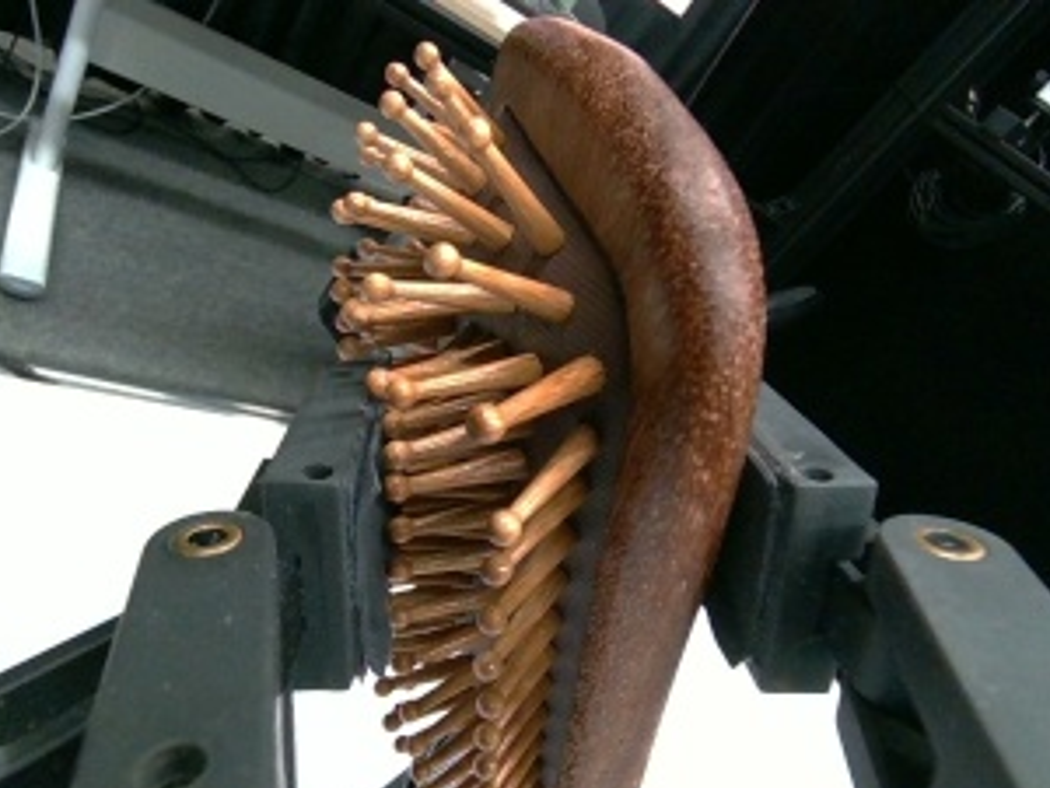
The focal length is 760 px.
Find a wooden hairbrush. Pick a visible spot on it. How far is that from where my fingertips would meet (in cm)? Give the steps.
Where the fingertips would meet: pixel (550, 433), depth ≈ 11.2 cm
Wooden hairbrush: pixel (551, 306), depth ≈ 8.6 cm
Ahead = object depth - fingertip depth = 8.6 - 11.2 = -2.6 cm
Right of the fingertips ≈ -0.2 cm
Down from the fingertips ≈ -1.5 cm
Total distance = √(ahead² + right² + down²) = √((-2.6)² + (-0.2)² + (-1.5)²) = 3.0 cm
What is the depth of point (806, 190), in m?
1.287
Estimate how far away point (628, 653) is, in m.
0.086
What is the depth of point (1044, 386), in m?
1.064
